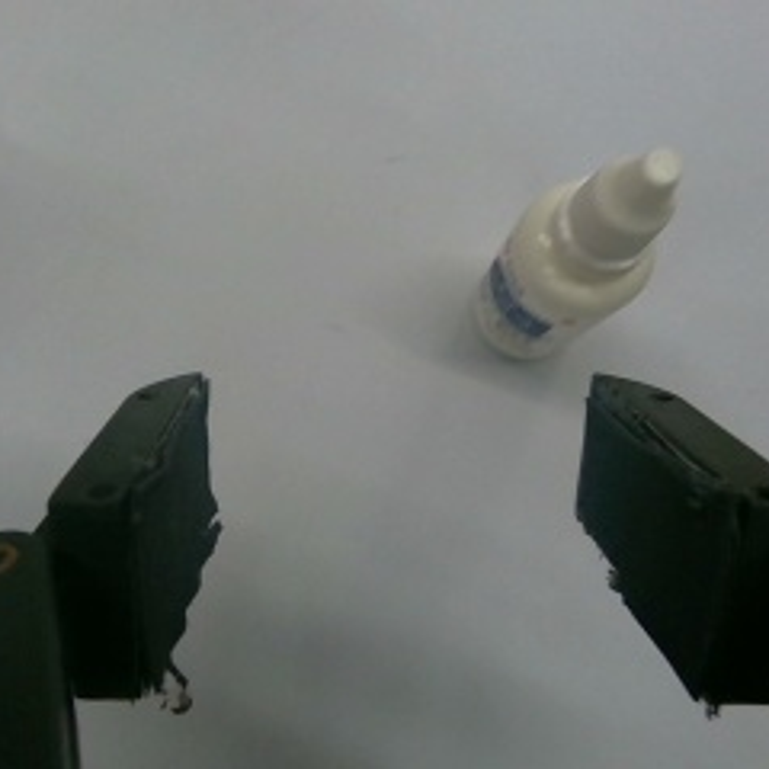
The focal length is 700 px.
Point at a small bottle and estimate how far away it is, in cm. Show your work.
Pixel: (568, 270)
Opposite edges: (546, 193), (620, 305)
Span in the image = sqrt((620 - 546)**2 + (305 - 193)**2) = 134 px
True span ~ 2.8 cm
Distance = focal length * true span / span in the image = 700 * 2.8 / 134 = 14.6 cm
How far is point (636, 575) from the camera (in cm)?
8.5
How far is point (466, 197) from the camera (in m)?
0.204
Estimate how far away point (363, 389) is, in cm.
19.4
